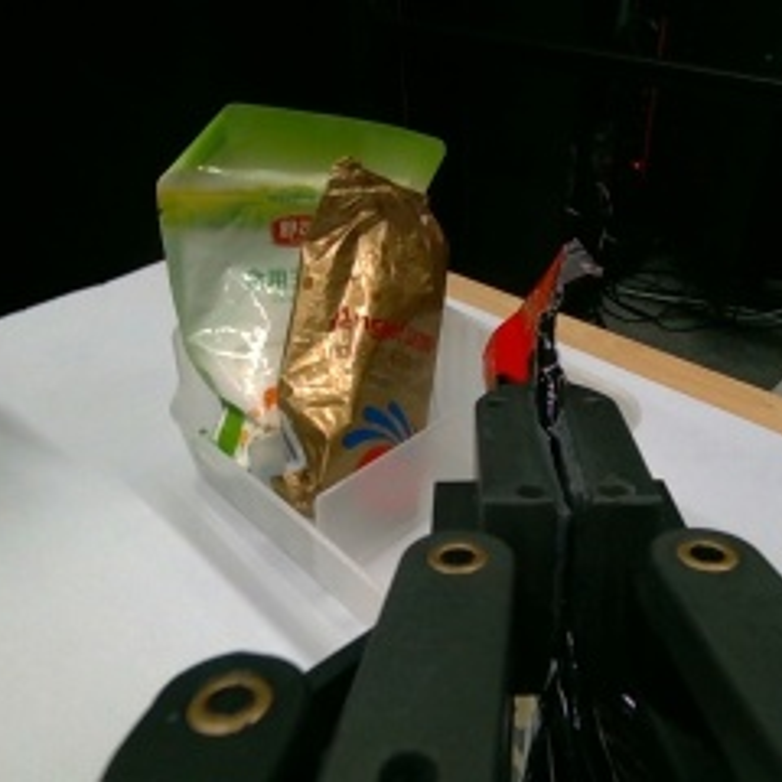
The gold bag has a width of 78mm.
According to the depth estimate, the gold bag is 347mm from the camera.
